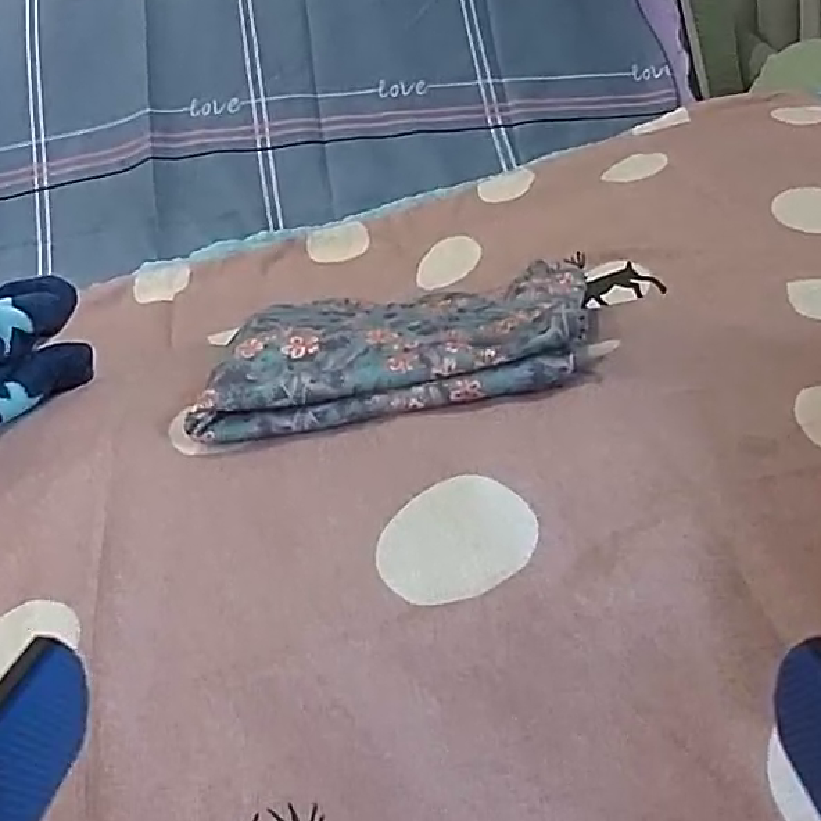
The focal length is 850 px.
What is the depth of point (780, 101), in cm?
81.2
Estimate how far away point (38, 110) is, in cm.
101.1
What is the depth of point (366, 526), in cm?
36.6
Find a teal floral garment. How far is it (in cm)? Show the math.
Position in the image: (307, 366)
Edge pixels: (210, 382), (590, 318)
Apparent size = sqrt((590 - 210)^2 + (382 - 318)^2) = 385 px
True size ≈ 20.7 cm
Depth = focal length * true size / apparent size = 850 * 20.7 / 385 = 45.7 cm
